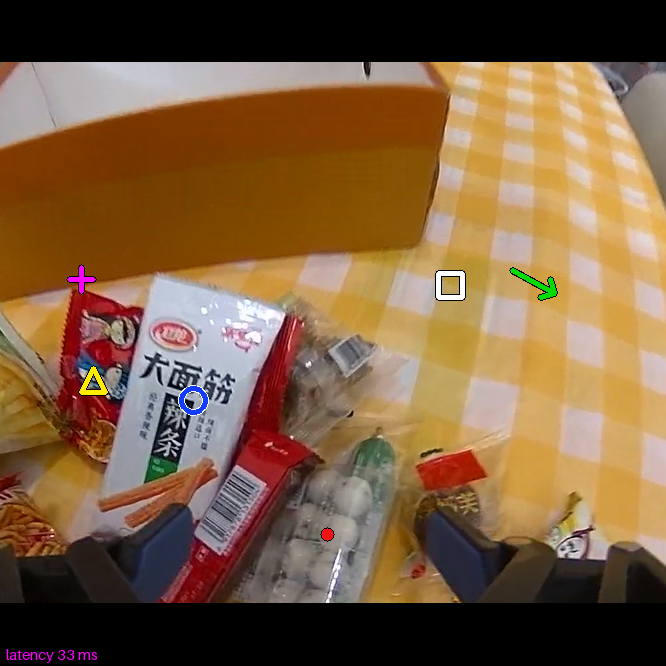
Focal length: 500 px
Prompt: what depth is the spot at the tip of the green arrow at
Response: Roughly 29.8 cm from the viewpoint.

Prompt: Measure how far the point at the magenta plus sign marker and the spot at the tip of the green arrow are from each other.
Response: About 29.8 cm.

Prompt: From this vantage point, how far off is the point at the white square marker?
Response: The point at the white square marker sits about 30.0 cm away.

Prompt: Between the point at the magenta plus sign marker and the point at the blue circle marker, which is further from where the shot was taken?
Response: The farther one is the point at the magenta plus sign marker.

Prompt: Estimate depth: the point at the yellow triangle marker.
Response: I'd say 22.0 cm.

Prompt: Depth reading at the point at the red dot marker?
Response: It's 18.2 cm away.

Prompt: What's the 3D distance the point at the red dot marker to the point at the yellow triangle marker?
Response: My estimate is 13.1 cm.

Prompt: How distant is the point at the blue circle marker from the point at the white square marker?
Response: I get 17.2 cm.

